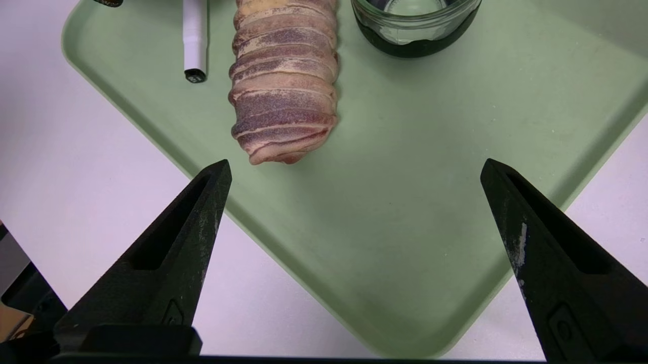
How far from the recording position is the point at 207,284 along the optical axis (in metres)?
0.225

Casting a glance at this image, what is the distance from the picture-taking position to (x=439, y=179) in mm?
201

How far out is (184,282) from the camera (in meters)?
0.079

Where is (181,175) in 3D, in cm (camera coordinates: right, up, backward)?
(-10.8, 0.6, -24.4)

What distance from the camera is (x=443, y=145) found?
0.204 m

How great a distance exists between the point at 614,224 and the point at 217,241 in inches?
9.45

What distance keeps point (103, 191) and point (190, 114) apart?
0.311 feet

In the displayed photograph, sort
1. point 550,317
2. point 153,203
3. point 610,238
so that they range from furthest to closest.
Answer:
point 153,203 → point 610,238 → point 550,317

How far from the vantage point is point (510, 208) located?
9.4 cm

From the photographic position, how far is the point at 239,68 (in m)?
0.199

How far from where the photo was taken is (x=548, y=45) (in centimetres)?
20.0

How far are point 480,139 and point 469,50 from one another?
60mm

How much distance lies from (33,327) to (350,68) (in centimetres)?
47.9

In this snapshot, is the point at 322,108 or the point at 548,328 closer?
the point at 548,328

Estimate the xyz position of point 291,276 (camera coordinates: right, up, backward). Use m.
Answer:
(-0.022, -0.058, -0.207)

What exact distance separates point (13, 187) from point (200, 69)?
0.201 m

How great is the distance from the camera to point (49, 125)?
0.925 ft

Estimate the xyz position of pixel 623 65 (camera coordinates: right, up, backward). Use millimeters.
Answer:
(172, 69, -189)

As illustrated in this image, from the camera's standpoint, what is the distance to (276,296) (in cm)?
21.4

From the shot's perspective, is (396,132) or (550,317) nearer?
(550,317)

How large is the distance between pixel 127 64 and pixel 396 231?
25.3 cm

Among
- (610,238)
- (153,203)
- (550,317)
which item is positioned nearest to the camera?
(550,317)

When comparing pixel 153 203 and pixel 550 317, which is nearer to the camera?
pixel 550 317
